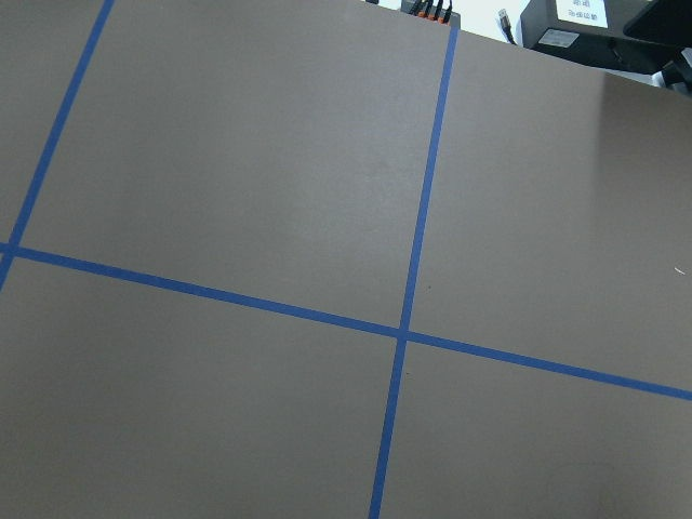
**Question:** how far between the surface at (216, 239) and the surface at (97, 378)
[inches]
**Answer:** 6.7 inches

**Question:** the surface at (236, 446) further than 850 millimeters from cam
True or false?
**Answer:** false

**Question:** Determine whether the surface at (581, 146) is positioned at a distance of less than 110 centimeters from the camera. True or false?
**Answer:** true

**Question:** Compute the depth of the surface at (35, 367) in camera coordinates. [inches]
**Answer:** 17.9 inches

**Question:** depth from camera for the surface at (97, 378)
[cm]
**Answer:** 46.1 centimeters

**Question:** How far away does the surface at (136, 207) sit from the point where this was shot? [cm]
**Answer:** 50.9 centimeters

